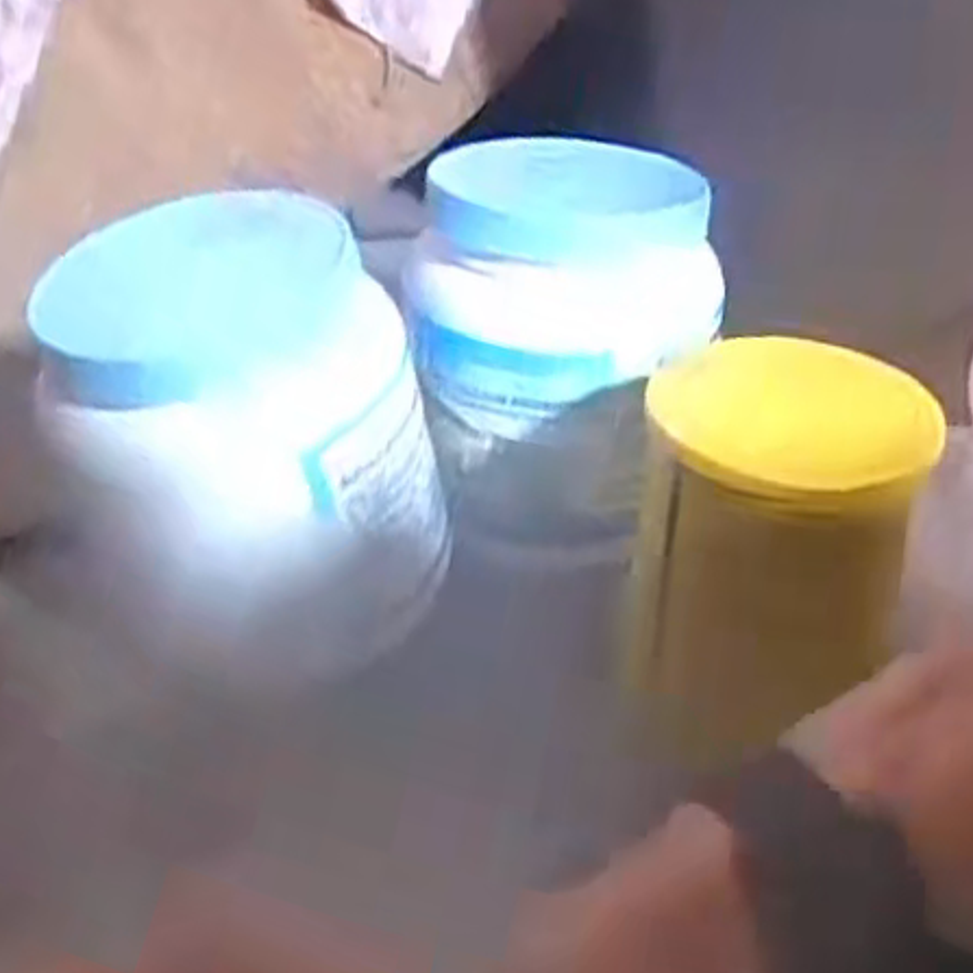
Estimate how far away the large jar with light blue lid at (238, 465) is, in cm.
51.5
